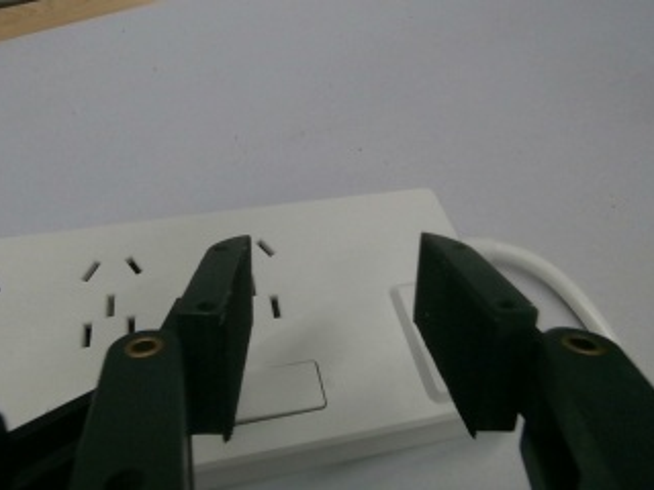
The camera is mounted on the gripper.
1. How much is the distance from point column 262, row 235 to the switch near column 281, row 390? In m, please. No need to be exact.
0.06 m.
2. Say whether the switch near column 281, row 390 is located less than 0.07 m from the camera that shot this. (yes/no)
No.
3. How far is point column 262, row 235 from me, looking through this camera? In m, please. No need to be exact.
0.15 m.
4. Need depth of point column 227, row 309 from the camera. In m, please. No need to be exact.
0.08 m.
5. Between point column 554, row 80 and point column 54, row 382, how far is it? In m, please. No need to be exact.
0.31 m.
